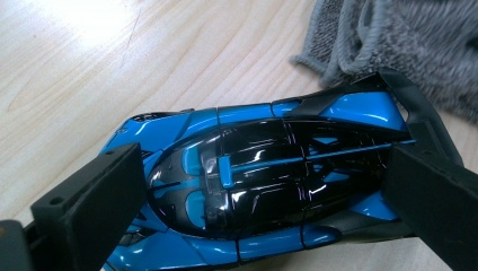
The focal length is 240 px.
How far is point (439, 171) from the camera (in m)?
0.06
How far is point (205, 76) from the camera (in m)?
0.14
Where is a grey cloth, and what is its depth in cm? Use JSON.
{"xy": [414, 36], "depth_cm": 12.3}
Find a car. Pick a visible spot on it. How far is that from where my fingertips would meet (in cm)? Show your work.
Where the fingertips would meet: at (261, 149), depth ~ 11.2 cm
Car: at (264, 172), depth ~ 8.6 cm
Ahead = object depth - fingertip depth = 8.6 - 11.2 = -2.6 cm
Right of the fingertips ~ -0.1 cm
Down from the fingertips ~ 0.6 cm
Total distance = sqrt(ahead**2 + right**2 + down**2) = sqrt((-2.6)**2 + (-0.1)**2 + 0.6**2) = 2.7 cm
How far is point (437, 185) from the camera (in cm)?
6.2
